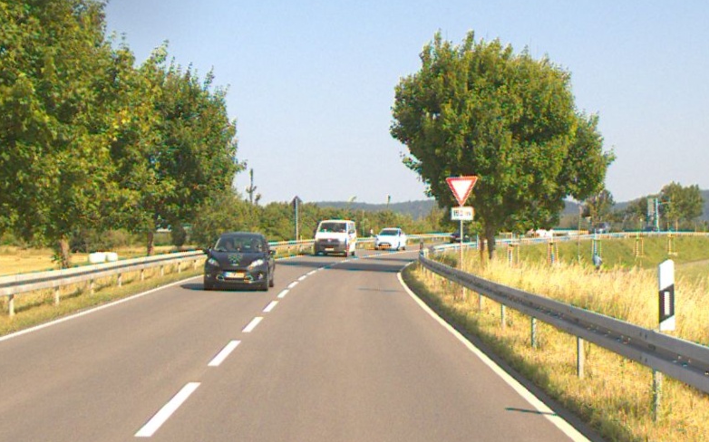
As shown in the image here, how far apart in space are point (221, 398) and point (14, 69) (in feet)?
64.8

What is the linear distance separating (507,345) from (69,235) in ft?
88.1

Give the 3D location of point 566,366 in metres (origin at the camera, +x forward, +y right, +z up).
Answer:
(16.63, 2.41, -1.58)

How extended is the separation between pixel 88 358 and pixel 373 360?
3.39m

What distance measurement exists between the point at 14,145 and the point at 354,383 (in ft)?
59.3

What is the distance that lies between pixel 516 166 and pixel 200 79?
1363 centimetres

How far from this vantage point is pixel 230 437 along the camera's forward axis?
1094 cm

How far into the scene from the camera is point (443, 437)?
11065 mm

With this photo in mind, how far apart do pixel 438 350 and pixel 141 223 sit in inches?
1569

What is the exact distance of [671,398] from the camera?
14.3m

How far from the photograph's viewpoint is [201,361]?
17.1 meters

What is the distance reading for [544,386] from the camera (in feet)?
49.0

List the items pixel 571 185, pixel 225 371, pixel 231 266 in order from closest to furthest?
pixel 225 371
pixel 231 266
pixel 571 185

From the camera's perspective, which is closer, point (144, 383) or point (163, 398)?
point (163, 398)

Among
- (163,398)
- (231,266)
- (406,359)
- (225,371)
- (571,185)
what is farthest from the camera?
(571,185)

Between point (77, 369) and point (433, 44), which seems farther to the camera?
point (433, 44)

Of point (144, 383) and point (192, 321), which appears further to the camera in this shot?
point (192, 321)

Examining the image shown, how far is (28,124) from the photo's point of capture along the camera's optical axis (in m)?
30.1

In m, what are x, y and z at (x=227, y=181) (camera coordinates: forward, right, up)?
(60.61, -5.28, 1.54)

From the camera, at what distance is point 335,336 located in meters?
21.6

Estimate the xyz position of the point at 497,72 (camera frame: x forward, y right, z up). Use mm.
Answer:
(56761, 5540, 5483)

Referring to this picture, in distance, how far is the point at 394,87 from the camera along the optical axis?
6074cm

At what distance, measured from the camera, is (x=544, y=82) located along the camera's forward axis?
2216 inches
